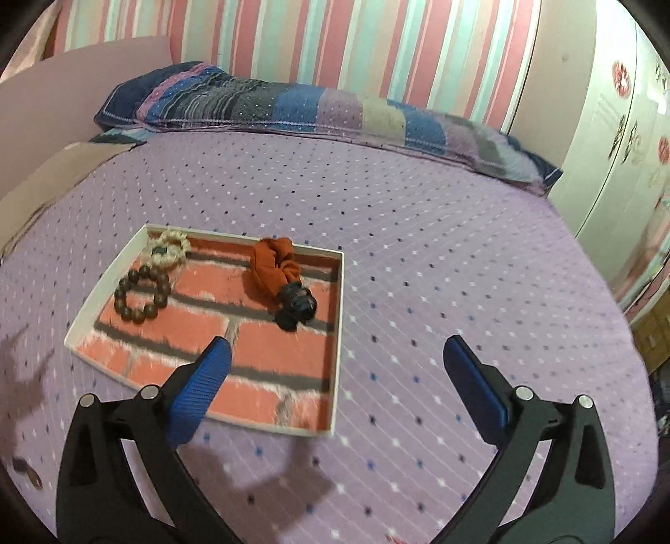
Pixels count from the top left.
Q: So how far away from us is point (369, 481) in this picture? (in centimetres) Answer in a sentence.
A: In camera coordinates, point (369, 481) has a depth of 18.0 cm.
Q: Would you say point (241, 136) is behind point (196, 335), depth-wise, from the camera's view?
A: Yes.
Q: Point (419, 114) is how far from the camera? (in centimetres) Answer in a sentence.
A: The camera depth at point (419, 114) is 89.1 cm.
Q: At what distance from the camera does point (265, 248) appear? (in centimetres) Answer in a sentence.
A: The image puts point (265, 248) at a depth of 30.1 cm.
Q: Depth of point (443, 154) from the viewer? (in centimetres) Answer in a sentence.
A: Point (443, 154) appears at a camera distance of 85.8 cm.
Q: How much is the distance from point (119, 304) to point (369, 481)? (in centimetres) Answer in a sentence.
A: The straight-line distance between point (119, 304) and point (369, 481) is 35.4 cm.
Q: distance from camera to point (119, 304)? (in centimetres) Answer in a sentence.
A: From where the picture was taken, point (119, 304) is about 24.7 cm away.
Q: What distance is there between point (265, 248) and point (419, 114)? (in centimetres) Answer in a sentence.
A: The segment joining point (265, 248) and point (419, 114) has a length of 94.9 cm.
